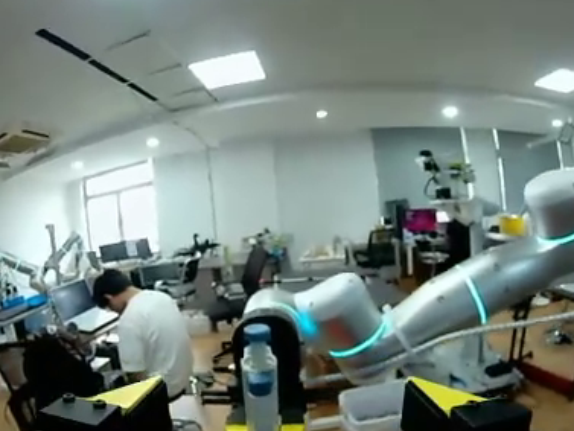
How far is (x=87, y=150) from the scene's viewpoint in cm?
375.6

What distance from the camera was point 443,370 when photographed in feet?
5.998

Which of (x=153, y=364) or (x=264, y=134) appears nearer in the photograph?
(x=153, y=364)

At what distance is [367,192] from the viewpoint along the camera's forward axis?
502.5 cm

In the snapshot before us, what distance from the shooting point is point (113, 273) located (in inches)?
60.10

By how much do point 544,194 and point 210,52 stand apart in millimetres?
2578

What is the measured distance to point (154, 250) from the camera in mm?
5198

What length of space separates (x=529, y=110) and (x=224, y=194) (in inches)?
191.94

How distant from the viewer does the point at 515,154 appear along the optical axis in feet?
15.729

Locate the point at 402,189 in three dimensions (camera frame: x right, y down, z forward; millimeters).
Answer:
(1868, -457, 5022)

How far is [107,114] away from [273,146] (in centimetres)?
264.3

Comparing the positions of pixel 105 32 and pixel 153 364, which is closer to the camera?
pixel 153 364

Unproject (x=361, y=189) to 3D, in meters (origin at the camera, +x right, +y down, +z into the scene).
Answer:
(1.174, -0.425, 5.028)

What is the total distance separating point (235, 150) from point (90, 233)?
3.208 m

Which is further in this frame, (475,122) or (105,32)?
(475,122)

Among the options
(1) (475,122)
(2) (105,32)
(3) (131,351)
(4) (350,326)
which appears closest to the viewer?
(4) (350,326)

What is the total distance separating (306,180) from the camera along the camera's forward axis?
5.040 m

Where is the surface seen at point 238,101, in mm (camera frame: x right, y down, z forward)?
(-530, -1285, 3427)

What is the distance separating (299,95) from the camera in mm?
3397

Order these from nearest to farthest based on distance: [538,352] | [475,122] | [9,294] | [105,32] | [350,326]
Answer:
[350,326], [105,32], [538,352], [9,294], [475,122]

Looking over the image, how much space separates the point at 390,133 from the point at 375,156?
48.8 centimetres

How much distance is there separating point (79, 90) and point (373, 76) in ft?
9.438

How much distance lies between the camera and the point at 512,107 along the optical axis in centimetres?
353.6
